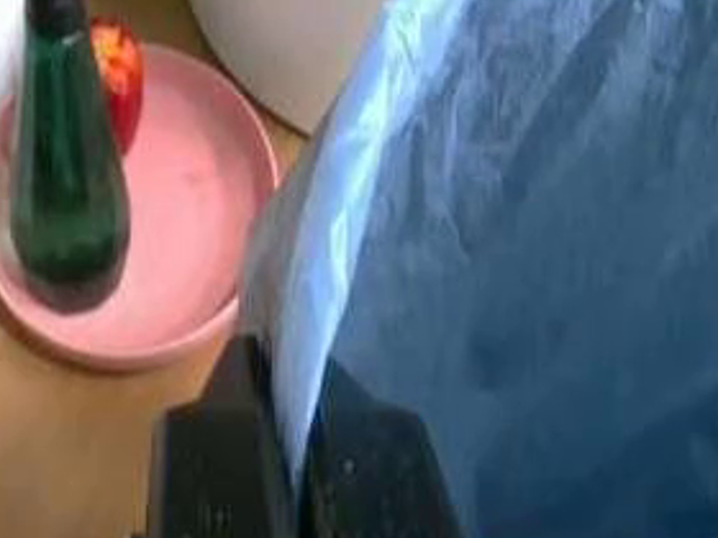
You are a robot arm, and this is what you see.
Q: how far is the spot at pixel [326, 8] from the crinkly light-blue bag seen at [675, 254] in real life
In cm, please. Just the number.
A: 38.1
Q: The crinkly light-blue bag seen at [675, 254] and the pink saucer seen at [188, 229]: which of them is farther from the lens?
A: pink saucer
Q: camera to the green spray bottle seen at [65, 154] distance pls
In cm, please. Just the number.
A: 45.9
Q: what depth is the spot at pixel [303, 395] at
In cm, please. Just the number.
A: 11.2
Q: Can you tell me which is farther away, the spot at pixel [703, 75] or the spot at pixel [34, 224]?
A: spot at pixel [34, 224]
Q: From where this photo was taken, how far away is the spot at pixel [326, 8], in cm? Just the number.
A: 57.7
